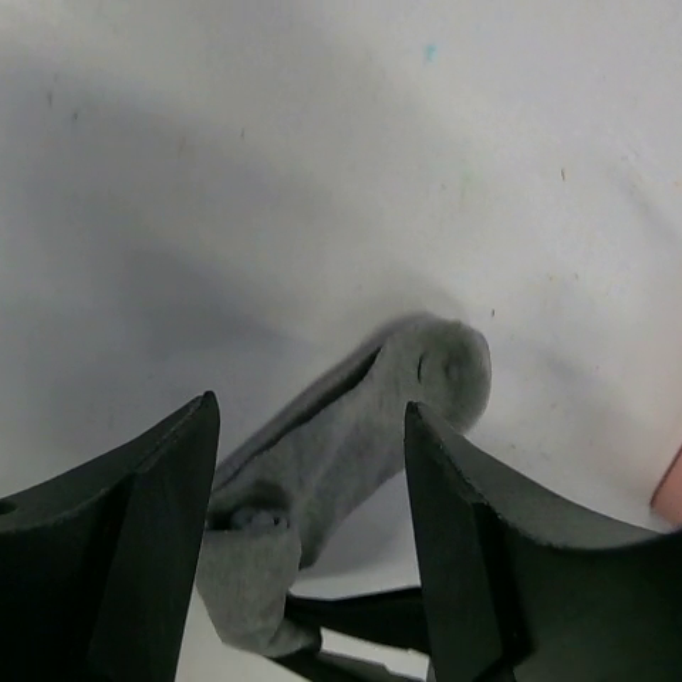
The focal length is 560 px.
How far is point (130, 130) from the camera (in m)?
0.165
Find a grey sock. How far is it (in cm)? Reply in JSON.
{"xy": [293, 483], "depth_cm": 25.4}
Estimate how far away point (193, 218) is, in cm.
18.6
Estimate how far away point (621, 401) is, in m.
0.402
